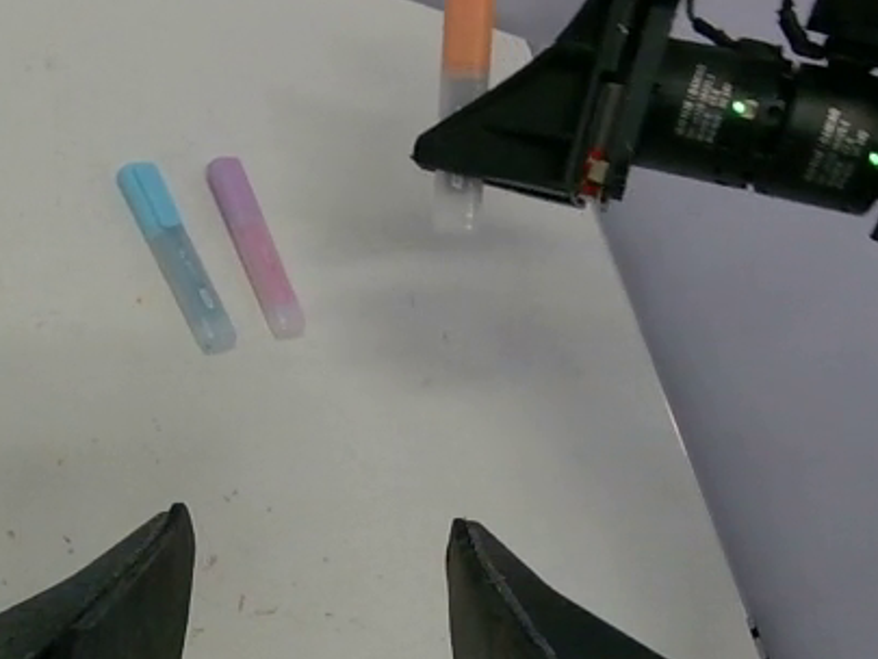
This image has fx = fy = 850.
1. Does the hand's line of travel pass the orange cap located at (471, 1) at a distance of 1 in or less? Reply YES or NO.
NO
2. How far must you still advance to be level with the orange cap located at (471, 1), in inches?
13.0 in or so.
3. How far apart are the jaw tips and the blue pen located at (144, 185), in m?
Approximately 0.388 m.
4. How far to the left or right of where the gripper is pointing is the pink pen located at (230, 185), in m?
It comes to 0.075 m left.
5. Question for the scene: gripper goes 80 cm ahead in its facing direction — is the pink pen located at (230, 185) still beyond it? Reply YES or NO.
NO
